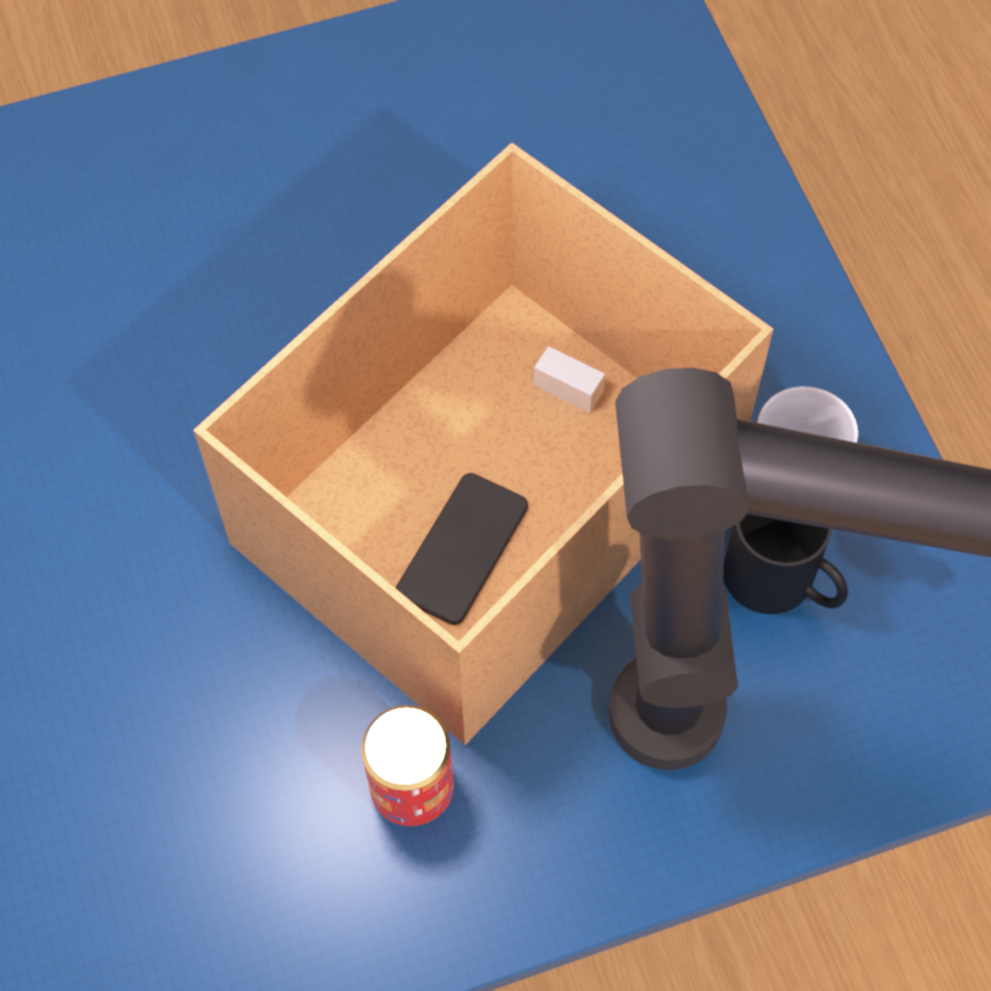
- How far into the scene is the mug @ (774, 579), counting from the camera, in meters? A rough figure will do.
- around 1.6 m
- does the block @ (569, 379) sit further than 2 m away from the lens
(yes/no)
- no
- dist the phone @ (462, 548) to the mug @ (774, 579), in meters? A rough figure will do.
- around 0.3 m
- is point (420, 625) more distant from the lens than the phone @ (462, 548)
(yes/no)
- no
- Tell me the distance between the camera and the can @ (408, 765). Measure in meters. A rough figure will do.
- around 1.5 m
